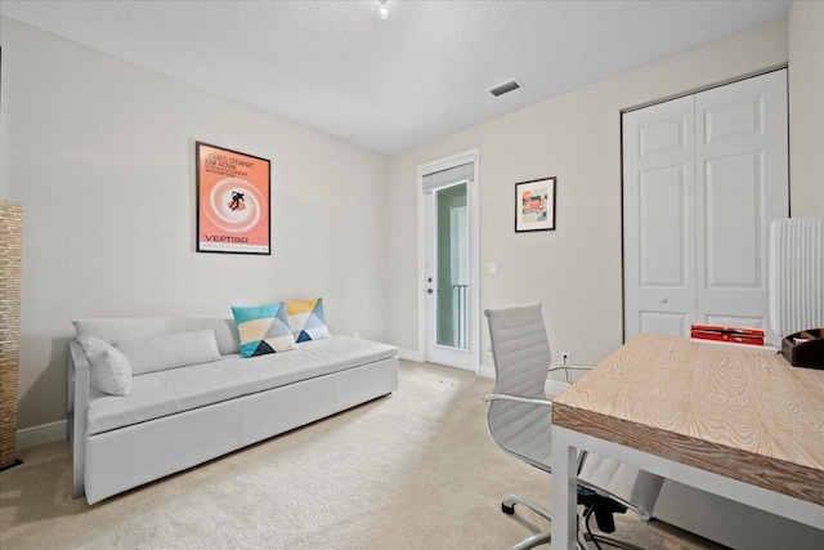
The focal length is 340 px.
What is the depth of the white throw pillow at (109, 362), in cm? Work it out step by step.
Opposite edges: (100, 339), (116, 396)
Physical size ~ 32.3 cm
Size in the image = sqrt((116 - 100)**2 + (396 - 339)**2) = 59 px
Depth = focal length * physical size / size in the image = 340 * 32.3 / 59 = 186.1 cm
